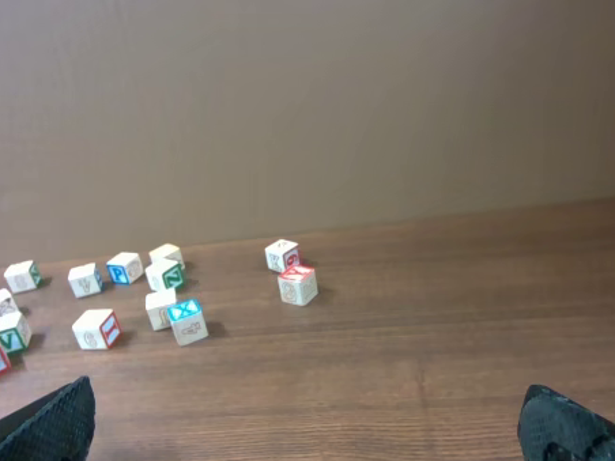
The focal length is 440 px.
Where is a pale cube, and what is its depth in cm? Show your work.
Location: (158, 299)
Opposite edges: (158, 292), (166, 327)
Size in the image = √((166 - 158)² + (327 - 292)²) = 36 px
Actual size ≈ 3.7 cm
Depth = focal length × actual size / size in the image = 440 × 3.7 / 36 = 45.2 cm
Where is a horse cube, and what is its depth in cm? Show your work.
Location: (298, 280)
Opposite edges: (294, 265), (301, 304)
Size in the image = √((301 - 294)² + (304 - 265)²) = 40 px
Actual size ≈ 4.2 cm
Depth = focal length × actual size / size in the image = 440 × 4.2 / 40 = 46.2 cm
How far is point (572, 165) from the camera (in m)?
0.586
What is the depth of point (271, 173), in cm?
60.3
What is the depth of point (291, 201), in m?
0.621
